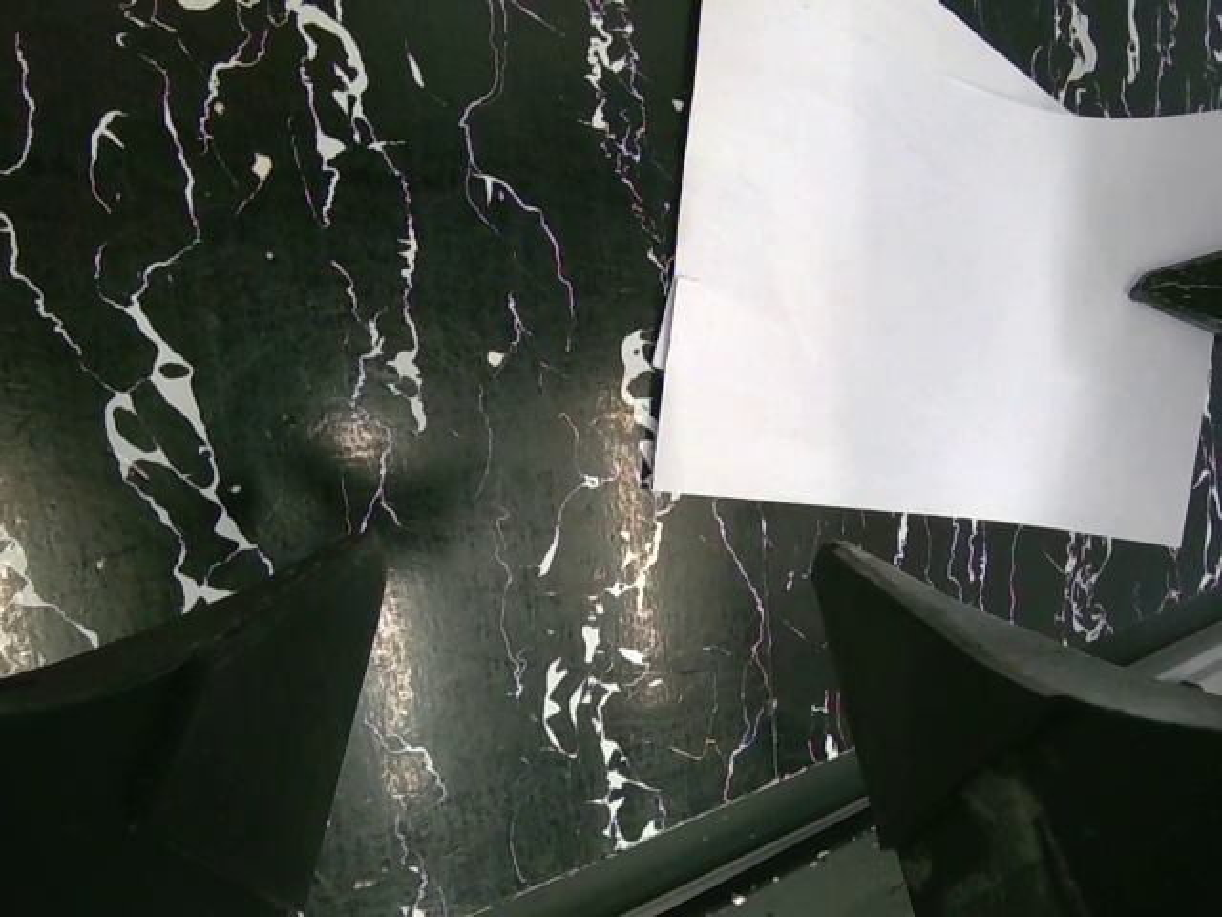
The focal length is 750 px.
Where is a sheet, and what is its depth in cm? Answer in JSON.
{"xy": [909, 333], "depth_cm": 35.4}
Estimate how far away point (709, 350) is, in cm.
29.9
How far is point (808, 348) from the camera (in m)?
0.323
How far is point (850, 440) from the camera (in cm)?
33.8
